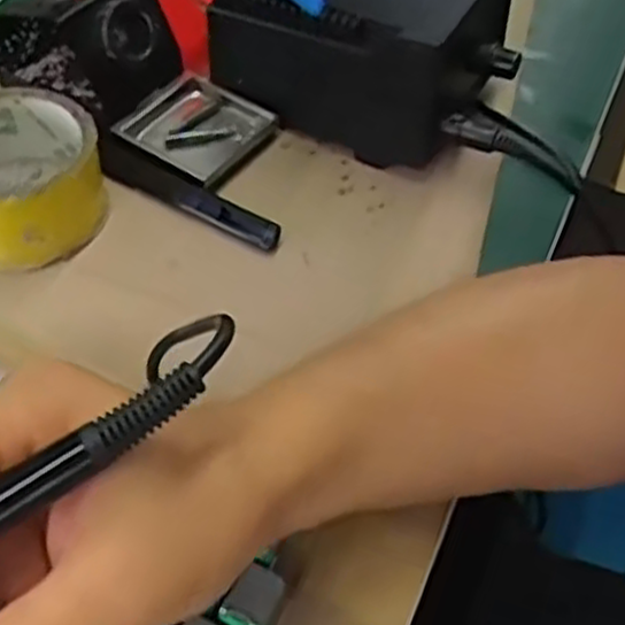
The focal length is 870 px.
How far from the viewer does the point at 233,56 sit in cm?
49.4

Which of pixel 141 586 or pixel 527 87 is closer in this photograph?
pixel 141 586

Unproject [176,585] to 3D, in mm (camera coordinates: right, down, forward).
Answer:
(-36, 72, 232)

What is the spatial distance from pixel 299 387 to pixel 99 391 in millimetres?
81

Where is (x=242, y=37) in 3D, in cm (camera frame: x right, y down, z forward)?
(-3.8, -15.2, 47.9)

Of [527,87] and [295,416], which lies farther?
[527,87]

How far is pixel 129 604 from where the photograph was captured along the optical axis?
224mm

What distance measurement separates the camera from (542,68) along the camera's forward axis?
1.902 feet

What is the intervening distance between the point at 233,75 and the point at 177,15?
0.048 m

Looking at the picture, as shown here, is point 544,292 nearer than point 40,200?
Yes

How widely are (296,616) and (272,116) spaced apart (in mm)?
280

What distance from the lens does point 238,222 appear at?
452 mm

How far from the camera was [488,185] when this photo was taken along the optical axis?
1.618ft

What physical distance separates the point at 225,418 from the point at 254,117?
0.274 metres

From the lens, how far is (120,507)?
22.7 cm

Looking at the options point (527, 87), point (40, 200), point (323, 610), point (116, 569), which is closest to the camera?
point (116, 569)

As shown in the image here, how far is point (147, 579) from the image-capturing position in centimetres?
22.7

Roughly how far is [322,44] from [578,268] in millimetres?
180

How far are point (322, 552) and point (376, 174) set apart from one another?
223 millimetres

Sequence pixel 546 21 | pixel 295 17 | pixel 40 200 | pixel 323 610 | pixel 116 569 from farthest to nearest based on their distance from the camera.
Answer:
1. pixel 546 21
2. pixel 295 17
3. pixel 40 200
4. pixel 323 610
5. pixel 116 569

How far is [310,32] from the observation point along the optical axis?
0.452m

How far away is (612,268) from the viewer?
0.385 meters

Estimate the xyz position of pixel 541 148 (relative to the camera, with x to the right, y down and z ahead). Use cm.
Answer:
(13.0, -9.3, 50.1)
